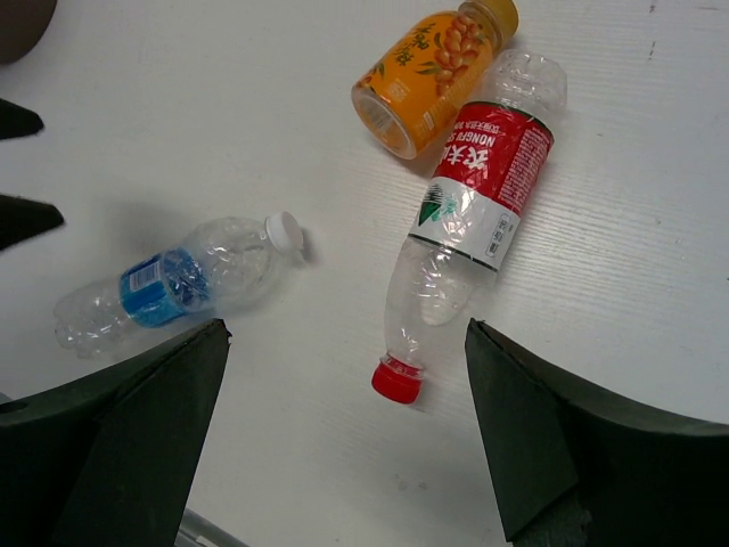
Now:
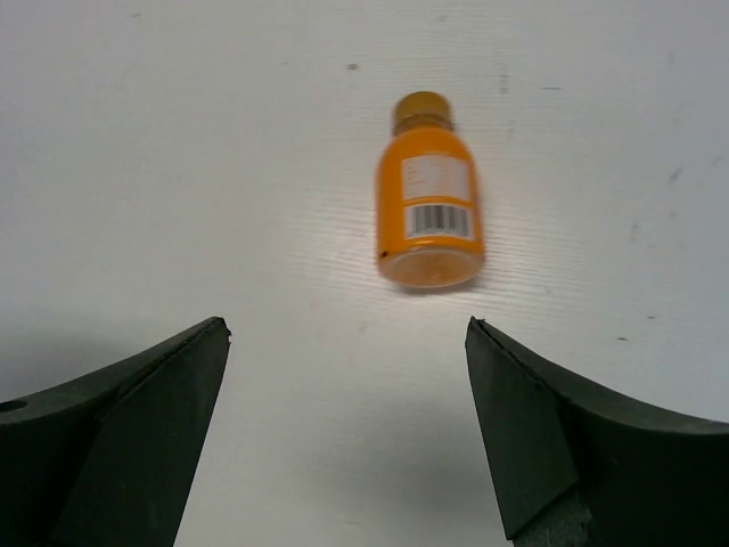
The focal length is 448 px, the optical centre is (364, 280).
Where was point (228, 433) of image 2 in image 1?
[317, 312]
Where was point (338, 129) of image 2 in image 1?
hidden
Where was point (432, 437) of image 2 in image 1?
hidden
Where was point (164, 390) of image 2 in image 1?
on the gripper
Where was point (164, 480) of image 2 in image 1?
on the gripper
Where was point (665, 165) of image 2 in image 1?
out of view
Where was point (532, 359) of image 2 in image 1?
on the gripper
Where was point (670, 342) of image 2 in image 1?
out of view
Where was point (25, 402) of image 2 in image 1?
on the gripper
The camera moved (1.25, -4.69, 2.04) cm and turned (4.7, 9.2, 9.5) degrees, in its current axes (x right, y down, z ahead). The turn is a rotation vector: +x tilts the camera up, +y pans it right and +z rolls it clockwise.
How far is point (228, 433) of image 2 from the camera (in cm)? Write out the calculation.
Same point in image 1: (317, 312)
Lens distortion: small
Corrected for the turn = (317, 312) rotated by (-4.7, -9.2, -9.5) degrees = (251, 364)
Shift in y = 364 − 433 = -69 px
Pixels from centre = 364 − 280 = 84 px
Depth = (focal length × move down − pixels from centre × move ahead) / shift = (448 × (-4.69) − 84 × 2.04) / (-69) = (-2101.12 − 171.36) / (-69) = -2272.48 / (-69) = 32.9 cm
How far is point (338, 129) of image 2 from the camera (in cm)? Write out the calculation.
Same point in image 1: hidden, so can't triangulate
Depth by eye ≈ 33.4 cm
